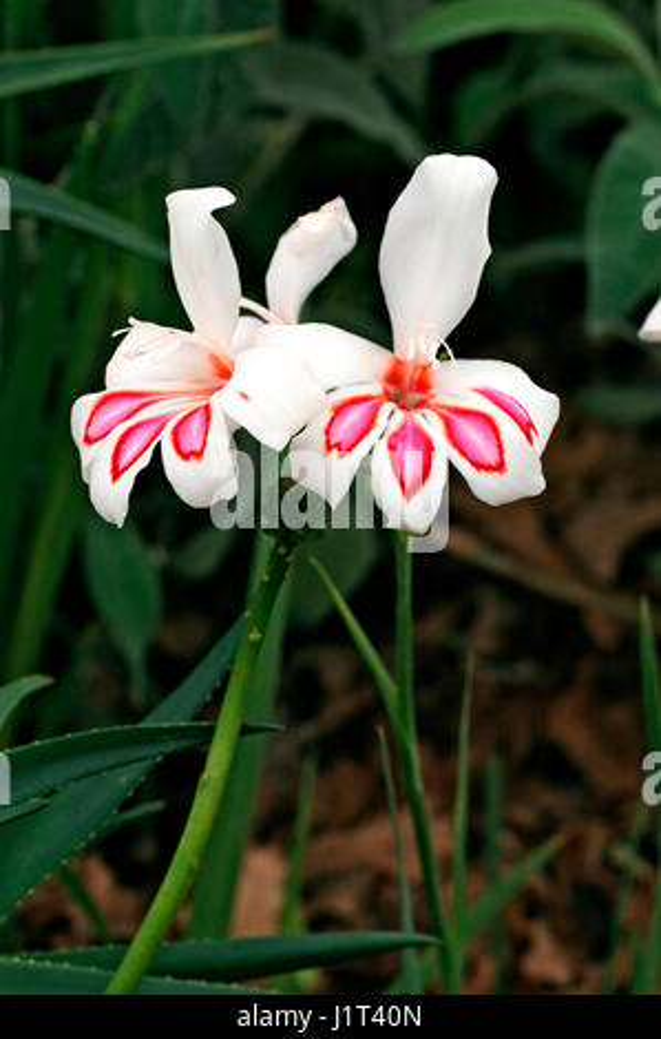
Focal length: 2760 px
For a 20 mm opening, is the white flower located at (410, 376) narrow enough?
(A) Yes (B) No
B
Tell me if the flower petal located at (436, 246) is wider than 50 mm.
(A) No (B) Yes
A
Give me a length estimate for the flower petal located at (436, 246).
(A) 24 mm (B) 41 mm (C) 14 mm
B
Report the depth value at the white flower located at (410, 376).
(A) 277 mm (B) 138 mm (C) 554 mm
C
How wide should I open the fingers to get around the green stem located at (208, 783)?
5 mm
